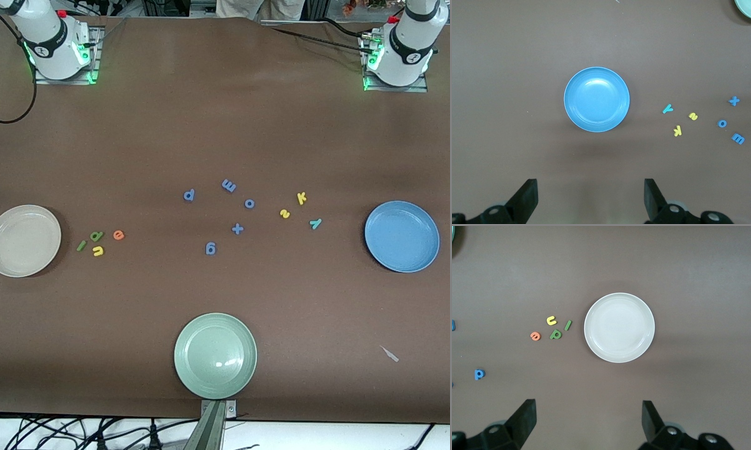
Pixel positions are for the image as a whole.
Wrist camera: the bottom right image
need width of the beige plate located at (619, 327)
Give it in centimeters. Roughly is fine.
20 cm
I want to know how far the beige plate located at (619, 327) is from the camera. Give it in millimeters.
526 mm
